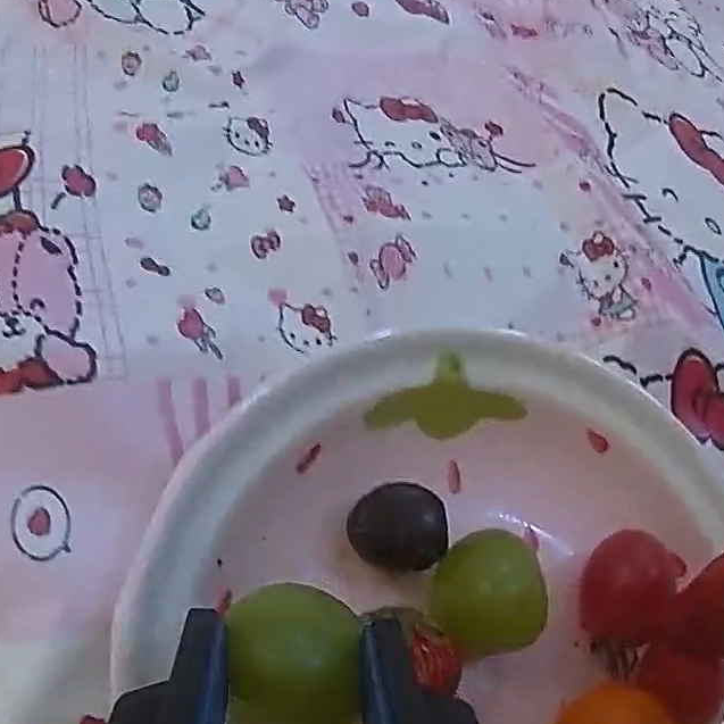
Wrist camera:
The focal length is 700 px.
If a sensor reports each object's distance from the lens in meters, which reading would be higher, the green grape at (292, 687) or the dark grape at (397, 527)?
The dark grape
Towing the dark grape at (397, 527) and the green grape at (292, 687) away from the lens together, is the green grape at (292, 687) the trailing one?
Yes
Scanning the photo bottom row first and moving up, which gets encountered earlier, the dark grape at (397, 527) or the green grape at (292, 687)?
The green grape
